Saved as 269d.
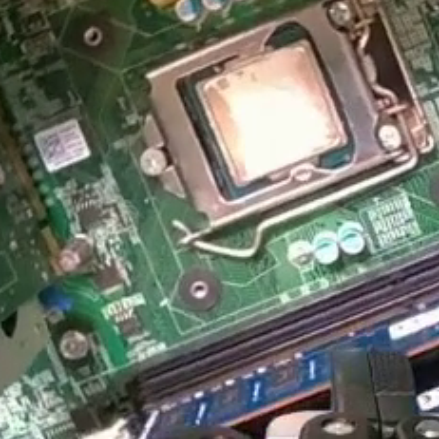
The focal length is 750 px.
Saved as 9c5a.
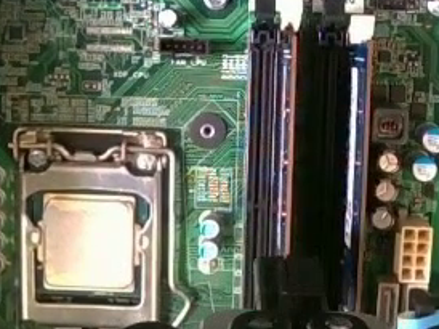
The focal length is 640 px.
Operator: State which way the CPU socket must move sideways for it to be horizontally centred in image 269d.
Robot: left
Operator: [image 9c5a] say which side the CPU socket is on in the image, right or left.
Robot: left
